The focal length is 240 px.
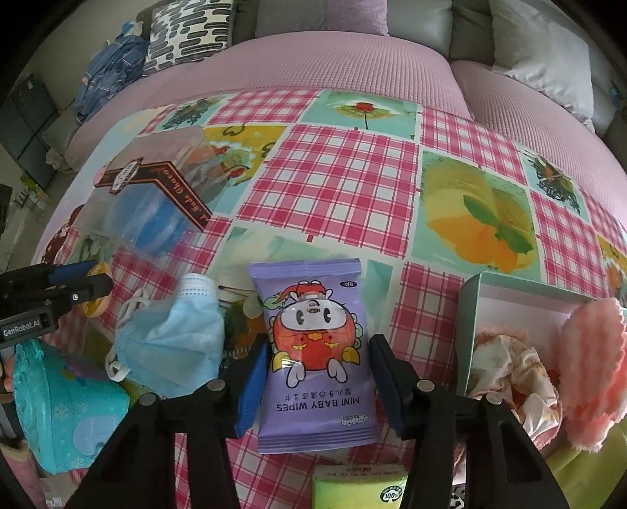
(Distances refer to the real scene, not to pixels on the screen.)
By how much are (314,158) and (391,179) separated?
6.6cm

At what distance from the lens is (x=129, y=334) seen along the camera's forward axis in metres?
0.12

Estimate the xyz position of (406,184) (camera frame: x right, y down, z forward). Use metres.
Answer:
(0.068, -0.070, 0.166)

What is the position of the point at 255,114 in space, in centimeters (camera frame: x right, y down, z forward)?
(-7.1, -18.4, 22.3)

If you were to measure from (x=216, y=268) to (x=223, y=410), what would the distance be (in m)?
0.11

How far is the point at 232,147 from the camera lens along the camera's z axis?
0.20 meters

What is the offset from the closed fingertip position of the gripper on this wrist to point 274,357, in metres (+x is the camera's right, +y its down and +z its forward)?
(-0.022, 0.002, -0.021)

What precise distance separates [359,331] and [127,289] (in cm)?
18.6

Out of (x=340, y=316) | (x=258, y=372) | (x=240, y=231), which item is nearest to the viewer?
(x=258, y=372)

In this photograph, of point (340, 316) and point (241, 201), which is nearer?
point (340, 316)

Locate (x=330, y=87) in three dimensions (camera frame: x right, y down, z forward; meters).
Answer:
(0.017, -0.250, 0.247)

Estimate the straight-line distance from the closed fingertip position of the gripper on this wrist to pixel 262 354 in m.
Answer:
0.04

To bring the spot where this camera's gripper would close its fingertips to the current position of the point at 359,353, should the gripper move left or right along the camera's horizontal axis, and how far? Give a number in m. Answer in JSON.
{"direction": "right", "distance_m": 0.019}

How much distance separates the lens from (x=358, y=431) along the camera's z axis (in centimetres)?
9.8

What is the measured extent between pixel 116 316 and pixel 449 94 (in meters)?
0.51

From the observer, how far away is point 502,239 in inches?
5.56

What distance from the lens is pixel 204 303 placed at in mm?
128

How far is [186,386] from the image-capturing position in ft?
0.35

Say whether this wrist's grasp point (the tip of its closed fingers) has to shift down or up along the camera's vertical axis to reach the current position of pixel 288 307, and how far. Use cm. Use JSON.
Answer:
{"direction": "up", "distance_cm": 2.1}

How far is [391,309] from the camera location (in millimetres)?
132

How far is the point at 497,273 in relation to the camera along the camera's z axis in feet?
0.33

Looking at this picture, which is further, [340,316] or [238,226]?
[238,226]

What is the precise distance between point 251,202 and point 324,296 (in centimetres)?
9.9

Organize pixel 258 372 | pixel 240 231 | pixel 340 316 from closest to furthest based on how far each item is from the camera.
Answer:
1. pixel 258 372
2. pixel 340 316
3. pixel 240 231

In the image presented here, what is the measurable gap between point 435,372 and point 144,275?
21.9 cm

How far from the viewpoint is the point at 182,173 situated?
12.6 centimetres

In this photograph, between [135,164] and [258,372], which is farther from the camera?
[135,164]
